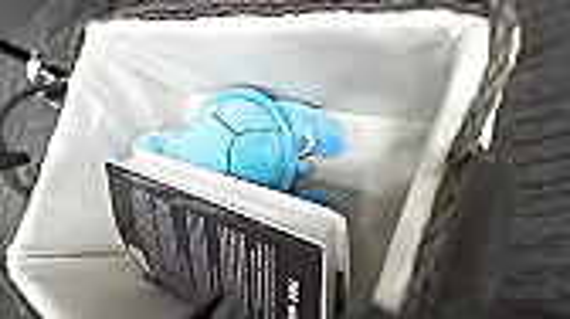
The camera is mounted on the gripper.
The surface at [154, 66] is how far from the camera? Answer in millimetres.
343 mm
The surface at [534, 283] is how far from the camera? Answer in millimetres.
217 mm
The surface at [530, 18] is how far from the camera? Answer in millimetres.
256 mm
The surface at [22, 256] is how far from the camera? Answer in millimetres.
306 mm
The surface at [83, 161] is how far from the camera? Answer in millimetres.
341 mm
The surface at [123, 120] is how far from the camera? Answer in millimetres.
364 mm
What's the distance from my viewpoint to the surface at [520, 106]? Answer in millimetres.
246 mm
